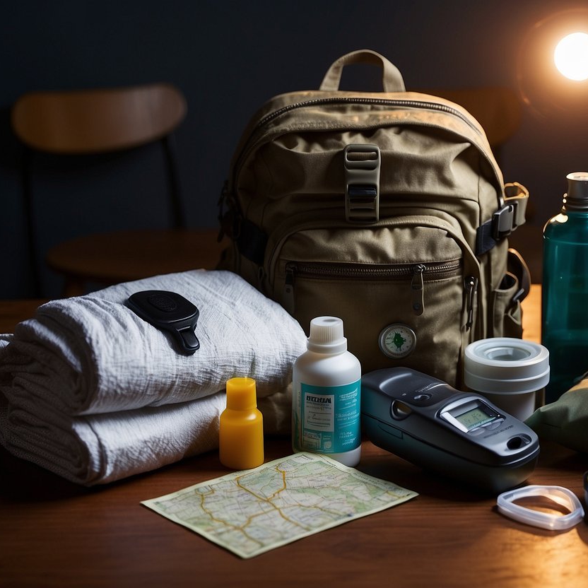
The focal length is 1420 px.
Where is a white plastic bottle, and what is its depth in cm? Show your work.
Location: (327, 395)
Edges: (324, 316), (331, 457)
Span in the image = √((331 - 324)² + (457 - 316)²) = 141 px
Physical span ≈ 13.8 cm
Depth = focal length · physical span / span in the image = 1420 · 13.8 / 141 = 139.0 cm
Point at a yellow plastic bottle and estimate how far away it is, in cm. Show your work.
Location: (242, 427)
Edges: (239, 378), (242, 469)
Span in the image = √((242 - 239)² + (469 - 378)²) = 91 px
Physical span ≈ 9.0 cm
Depth = focal length · physical span / span in the image = 1420 · 9.0 / 91 = 140.4 cm
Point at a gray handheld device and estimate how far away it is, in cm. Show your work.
Location: (447, 430)
Edges: (362, 391), (533, 469)
Span in the image = √((533 - 362)² + (469 - 391)²) = 188 px
Physical span ≈ 18.2 cm
Depth = focal length · physical span / span in the image = 1420 · 18.2 / 188 = 137.5 cm
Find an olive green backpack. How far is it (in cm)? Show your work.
Location: (377, 220)
Edges: (254, 116), (519, 335)
Span in the image = √((519 - 254)² + (335 - 116)²) = 344 px
Physical span ≈ 37.0 cm
Depth = focal length · physical span / span in the image = 1420 · 37.0 / 344 = 152.7 cm
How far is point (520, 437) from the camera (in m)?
1.360
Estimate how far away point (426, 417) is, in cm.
136.9
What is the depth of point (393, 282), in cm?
150.2
